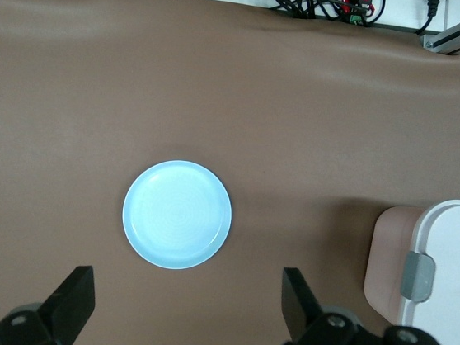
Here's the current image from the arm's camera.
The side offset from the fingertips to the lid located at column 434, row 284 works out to 0.326 metres to the right.
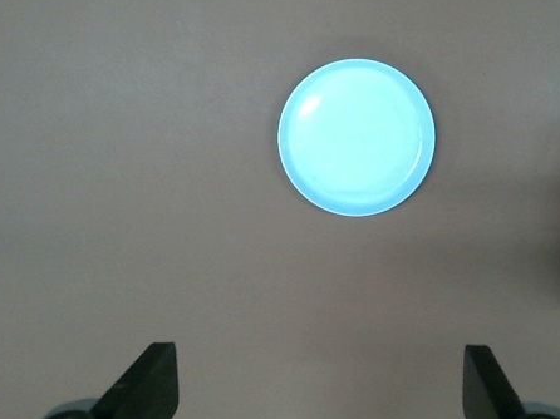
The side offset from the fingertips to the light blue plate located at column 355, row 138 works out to 0.016 metres to the right.
